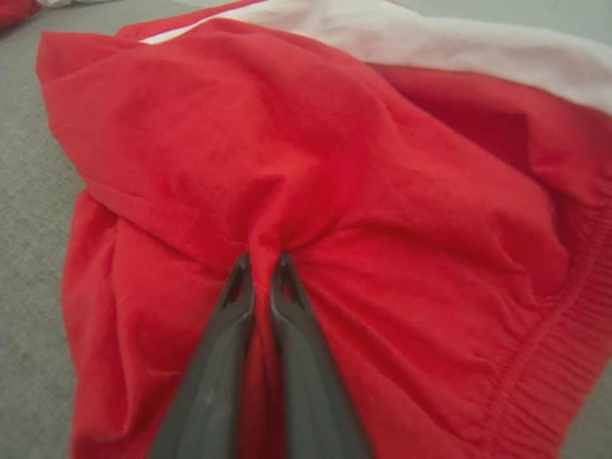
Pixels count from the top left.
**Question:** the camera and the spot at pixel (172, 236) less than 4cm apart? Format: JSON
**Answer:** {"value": false}

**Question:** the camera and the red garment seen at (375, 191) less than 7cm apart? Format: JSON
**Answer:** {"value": false}

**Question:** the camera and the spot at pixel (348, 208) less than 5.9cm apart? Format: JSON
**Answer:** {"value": false}

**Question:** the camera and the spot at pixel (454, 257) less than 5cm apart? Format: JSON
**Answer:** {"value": false}

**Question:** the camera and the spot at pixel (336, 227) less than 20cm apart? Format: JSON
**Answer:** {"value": true}

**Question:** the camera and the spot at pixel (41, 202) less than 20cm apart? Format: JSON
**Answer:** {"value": true}

